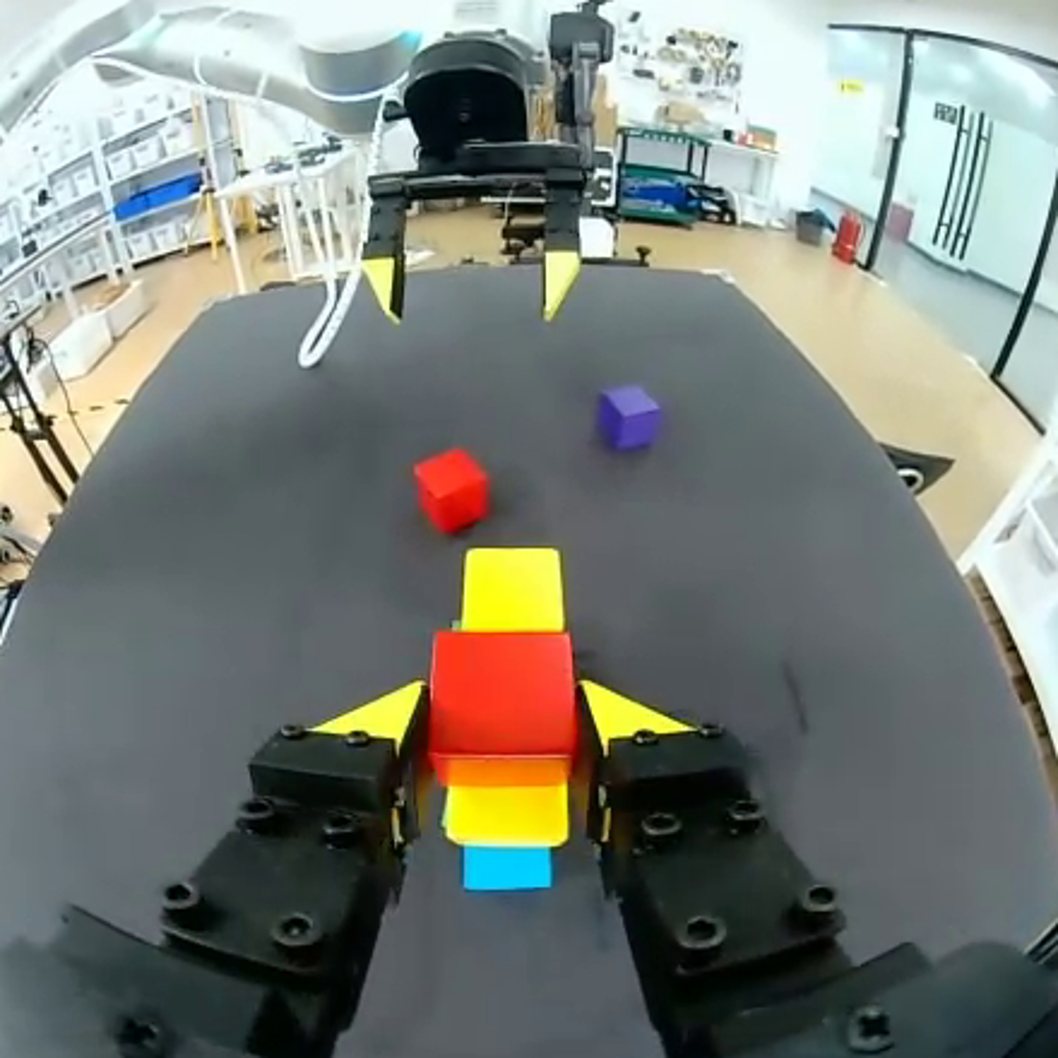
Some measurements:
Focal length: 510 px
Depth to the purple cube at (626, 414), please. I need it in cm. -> 31.8 cm
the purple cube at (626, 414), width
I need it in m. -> 0.040 m
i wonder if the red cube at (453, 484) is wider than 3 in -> nope
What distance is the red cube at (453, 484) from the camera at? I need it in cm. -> 27.1 cm
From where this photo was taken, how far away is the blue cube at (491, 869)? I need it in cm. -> 14.1 cm
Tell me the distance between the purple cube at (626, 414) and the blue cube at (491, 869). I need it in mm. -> 265 mm
